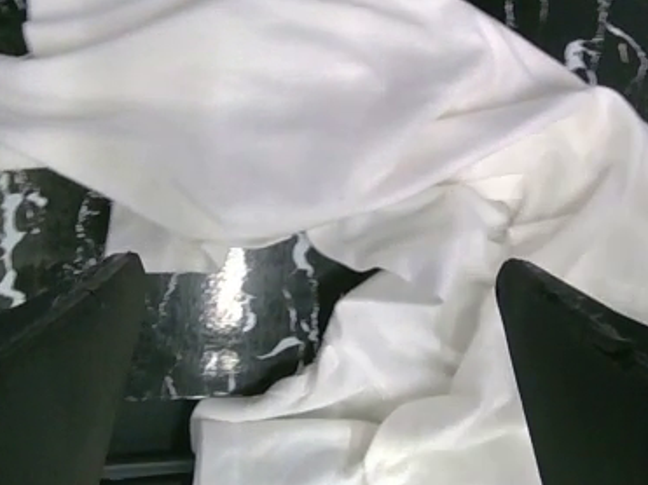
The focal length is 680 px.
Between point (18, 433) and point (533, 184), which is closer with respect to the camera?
point (18, 433)

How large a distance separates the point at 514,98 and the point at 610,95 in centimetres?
5.5

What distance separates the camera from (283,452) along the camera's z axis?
35.3 centimetres

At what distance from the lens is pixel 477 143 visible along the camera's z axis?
323 mm

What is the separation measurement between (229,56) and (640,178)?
0.229 meters

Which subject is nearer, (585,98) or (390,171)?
(390,171)

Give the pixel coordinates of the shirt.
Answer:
[344,161]

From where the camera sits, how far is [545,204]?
34.4 centimetres

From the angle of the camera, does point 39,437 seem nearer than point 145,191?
Yes

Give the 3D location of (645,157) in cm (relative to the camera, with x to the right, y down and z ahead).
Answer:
(17.3, -4.6, 36.1)

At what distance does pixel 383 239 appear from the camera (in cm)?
32.9

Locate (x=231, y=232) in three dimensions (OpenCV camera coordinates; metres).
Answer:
(-0.039, -0.004, 0.290)

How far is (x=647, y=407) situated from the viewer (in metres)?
0.082

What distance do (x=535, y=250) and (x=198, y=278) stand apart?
16.7 centimetres

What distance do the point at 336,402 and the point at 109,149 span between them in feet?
0.581

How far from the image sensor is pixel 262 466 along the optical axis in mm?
348

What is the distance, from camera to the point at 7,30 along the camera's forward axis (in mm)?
285

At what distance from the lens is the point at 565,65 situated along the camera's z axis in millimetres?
380
